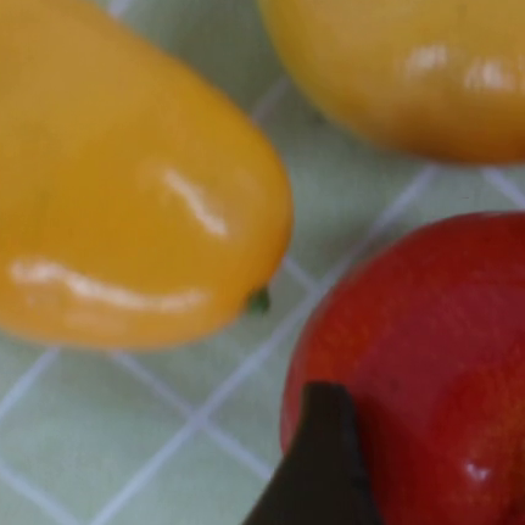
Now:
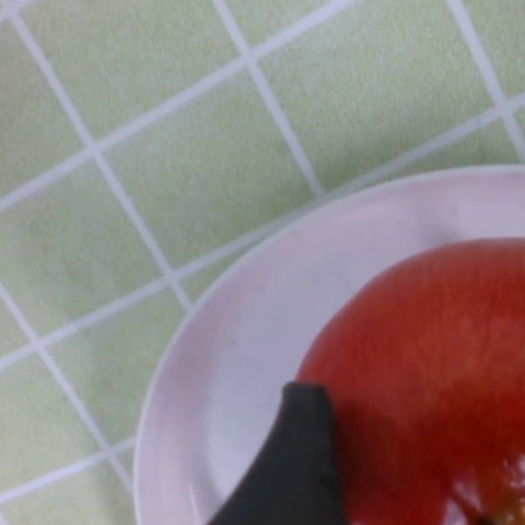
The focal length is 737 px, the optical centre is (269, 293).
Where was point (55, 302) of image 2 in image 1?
out of view
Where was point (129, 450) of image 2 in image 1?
out of view
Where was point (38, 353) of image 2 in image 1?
out of view
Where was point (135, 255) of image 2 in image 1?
out of view
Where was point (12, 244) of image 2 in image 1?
out of view
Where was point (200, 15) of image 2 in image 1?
out of view
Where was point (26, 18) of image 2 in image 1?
out of view
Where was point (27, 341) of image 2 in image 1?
out of view
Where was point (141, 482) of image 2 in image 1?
out of view
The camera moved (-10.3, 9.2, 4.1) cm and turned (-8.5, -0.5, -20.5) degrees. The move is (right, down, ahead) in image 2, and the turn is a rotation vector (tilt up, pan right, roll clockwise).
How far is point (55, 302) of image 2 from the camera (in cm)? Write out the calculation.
Match in image 1: out of view, so can't triangulate
Depth ≈ 21.4 cm
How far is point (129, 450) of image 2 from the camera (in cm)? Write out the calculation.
Match in image 1: out of view, so can't triangulate
Depth ≈ 22.5 cm
